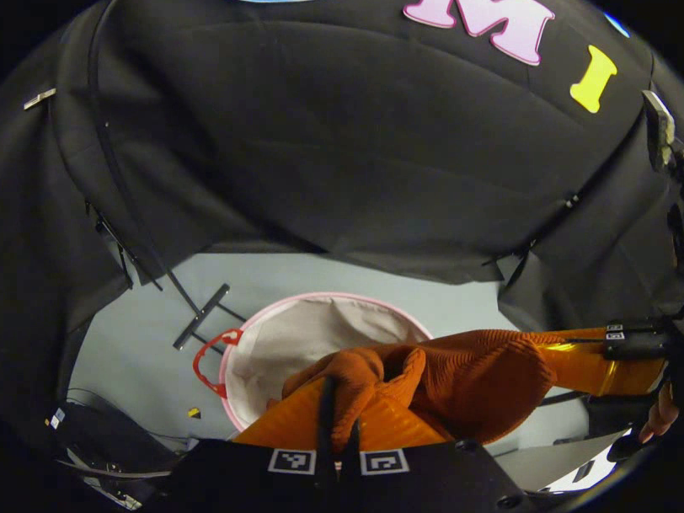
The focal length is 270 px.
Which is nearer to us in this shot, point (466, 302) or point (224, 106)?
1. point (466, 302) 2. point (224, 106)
2
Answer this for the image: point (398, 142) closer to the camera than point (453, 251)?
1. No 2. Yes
2
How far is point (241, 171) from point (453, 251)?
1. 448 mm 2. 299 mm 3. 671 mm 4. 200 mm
3
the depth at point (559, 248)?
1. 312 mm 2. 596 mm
2
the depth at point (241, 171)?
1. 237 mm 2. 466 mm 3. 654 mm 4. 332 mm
3
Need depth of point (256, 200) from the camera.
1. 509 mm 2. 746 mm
2
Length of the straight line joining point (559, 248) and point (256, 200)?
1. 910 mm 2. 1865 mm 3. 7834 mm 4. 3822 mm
1
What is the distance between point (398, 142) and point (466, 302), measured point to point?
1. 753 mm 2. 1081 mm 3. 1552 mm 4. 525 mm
1
